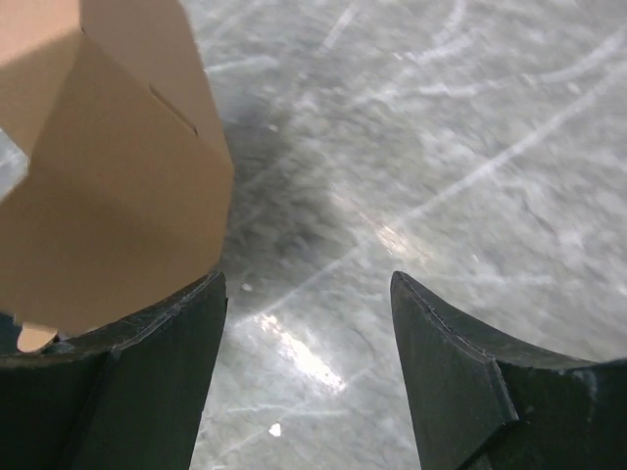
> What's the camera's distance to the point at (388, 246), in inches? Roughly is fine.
Its depth is about 11 in.
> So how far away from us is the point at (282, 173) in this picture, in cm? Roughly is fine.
I'd estimate 33 cm.
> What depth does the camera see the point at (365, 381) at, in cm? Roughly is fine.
The camera is 26 cm from the point at (365, 381).
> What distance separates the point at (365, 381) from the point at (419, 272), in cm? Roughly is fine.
~8 cm
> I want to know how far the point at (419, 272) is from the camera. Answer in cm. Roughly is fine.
26 cm, roughly.
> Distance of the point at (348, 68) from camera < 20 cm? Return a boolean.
False
